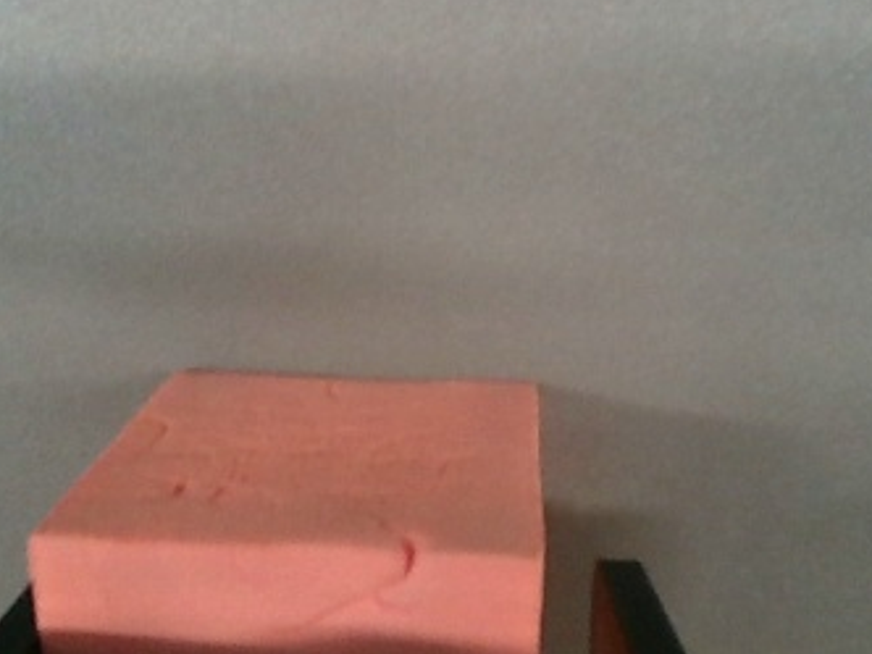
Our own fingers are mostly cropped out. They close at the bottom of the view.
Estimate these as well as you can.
Question: In the end effector's frame, what is the left/right and up/down move toward the orange block @ x=300, y=631? No need to be exact.
Answer: Left: 0 centimetres, up: 2 centimetres

